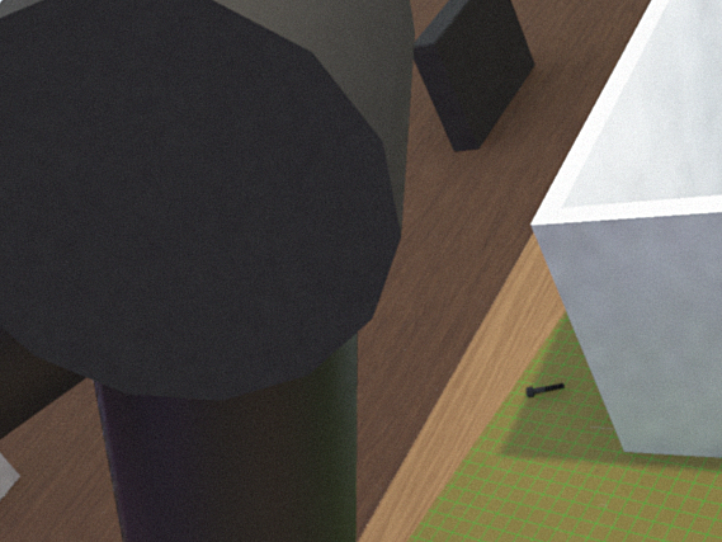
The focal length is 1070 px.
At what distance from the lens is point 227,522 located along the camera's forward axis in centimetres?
31.4

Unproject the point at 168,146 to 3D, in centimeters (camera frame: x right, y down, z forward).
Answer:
(-4.0, -2.6, 22.4)

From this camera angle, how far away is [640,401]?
23.20 inches

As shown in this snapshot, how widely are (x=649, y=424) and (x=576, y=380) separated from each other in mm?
96

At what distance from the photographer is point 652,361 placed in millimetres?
564

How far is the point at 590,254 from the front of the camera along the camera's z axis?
0.534 metres

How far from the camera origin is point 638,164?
62.6 cm

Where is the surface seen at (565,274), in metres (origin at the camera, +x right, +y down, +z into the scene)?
(0.106, 0.002, 0.551)

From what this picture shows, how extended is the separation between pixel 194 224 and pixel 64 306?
0.041 metres

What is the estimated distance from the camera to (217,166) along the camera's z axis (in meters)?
0.226

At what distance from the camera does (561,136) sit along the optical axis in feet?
8.347

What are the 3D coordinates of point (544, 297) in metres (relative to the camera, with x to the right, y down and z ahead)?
(0.135, 0.019, 0.777)

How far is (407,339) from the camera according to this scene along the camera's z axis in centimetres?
215.5

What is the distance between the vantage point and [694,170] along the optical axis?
70.5 centimetres
